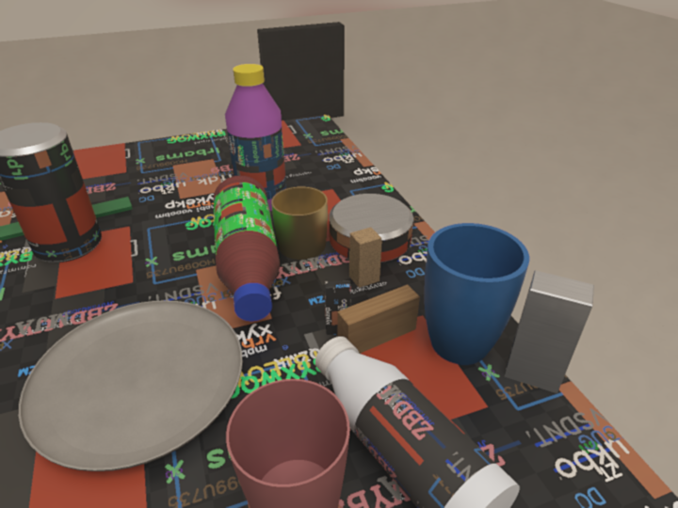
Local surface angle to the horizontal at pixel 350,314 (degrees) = 0 degrees
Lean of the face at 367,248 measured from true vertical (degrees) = 0 degrees
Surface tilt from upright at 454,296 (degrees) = 2 degrees
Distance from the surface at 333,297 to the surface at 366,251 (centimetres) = 7 centimetres
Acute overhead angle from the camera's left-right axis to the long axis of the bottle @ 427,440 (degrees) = 54 degrees
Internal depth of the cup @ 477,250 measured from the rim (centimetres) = 9 centimetres
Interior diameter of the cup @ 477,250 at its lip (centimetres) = 6 centimetres
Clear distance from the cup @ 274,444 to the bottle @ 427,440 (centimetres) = 2 centimetres
